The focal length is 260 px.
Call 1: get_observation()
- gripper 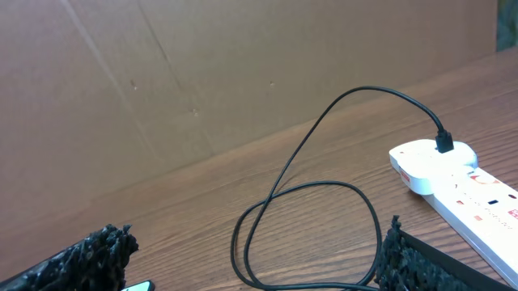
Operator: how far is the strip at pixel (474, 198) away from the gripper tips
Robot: approximately 268 millimetres
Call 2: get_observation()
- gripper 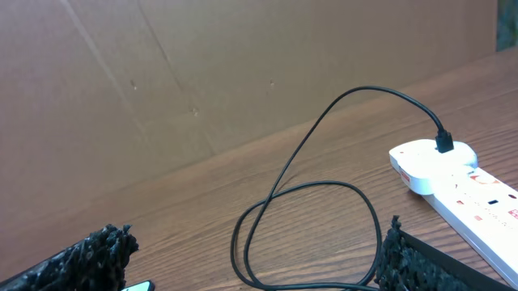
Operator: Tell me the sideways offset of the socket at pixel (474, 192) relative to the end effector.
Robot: right 217 millimetres
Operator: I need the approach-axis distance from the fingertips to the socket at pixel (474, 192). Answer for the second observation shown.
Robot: approximately 146 millimetres
